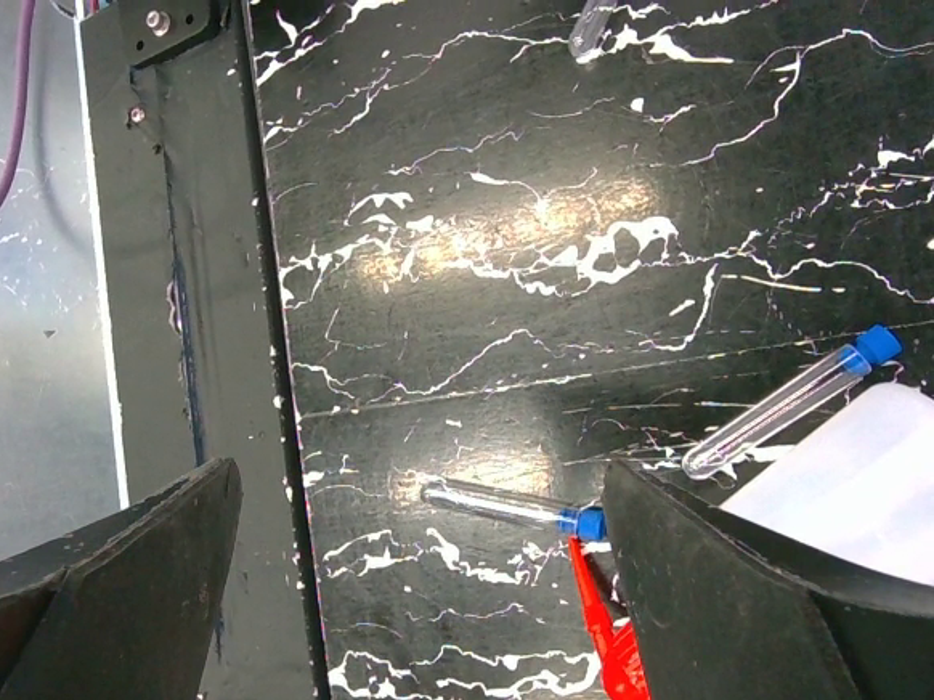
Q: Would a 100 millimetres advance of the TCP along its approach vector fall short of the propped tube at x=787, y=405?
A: No
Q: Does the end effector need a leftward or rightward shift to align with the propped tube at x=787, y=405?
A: Right
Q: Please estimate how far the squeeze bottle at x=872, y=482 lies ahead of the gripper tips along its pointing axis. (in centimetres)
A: 2.2 centimetres
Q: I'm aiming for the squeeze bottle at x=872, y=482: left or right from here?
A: Right
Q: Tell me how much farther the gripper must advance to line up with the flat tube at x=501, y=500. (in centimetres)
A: 6.9 centimetres
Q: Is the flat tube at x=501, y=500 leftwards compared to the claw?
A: No
